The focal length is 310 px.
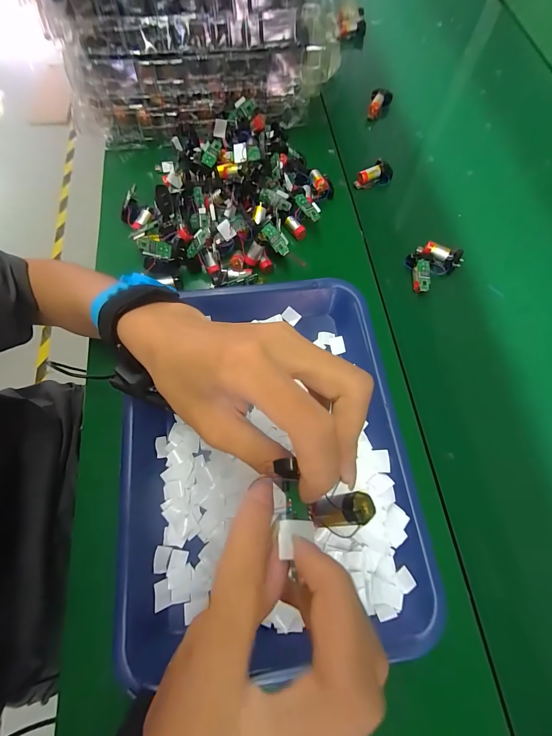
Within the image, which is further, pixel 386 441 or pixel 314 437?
pixel 386 441

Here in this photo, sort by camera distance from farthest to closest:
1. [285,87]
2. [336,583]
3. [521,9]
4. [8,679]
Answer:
[521,9] > [285,87] > [8,679] > [336,583]

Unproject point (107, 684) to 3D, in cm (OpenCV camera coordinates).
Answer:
(-15.5, 29.2, 28.9)

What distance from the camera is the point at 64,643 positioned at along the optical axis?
311 mm

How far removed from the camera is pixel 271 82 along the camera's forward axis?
412 millimetres

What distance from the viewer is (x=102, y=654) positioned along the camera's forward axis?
11.98 inches

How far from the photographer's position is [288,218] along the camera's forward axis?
1.319 ft

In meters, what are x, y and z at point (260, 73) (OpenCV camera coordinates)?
(-0.020, -0.375, 0.399)

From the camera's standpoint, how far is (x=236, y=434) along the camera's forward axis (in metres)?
0.161

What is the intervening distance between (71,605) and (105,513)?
0.090 meters

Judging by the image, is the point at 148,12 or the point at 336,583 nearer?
the point at 336,583

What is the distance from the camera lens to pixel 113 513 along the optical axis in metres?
0.382

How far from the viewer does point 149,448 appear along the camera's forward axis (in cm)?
29.4

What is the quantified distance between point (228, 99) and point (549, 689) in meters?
0.707

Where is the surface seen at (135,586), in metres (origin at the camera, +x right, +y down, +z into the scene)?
(-0.114, 0.178, 0.255)

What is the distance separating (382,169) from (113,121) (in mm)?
375

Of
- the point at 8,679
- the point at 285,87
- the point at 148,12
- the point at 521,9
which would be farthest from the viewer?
the point at 521,9

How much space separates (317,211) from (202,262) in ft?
0.518

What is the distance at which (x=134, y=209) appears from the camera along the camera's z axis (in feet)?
1.317

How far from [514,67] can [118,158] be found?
2.155 ft

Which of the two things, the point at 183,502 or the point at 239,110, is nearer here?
the point at 183,502

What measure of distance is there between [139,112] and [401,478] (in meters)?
0.542

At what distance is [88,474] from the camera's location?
1.277 feet
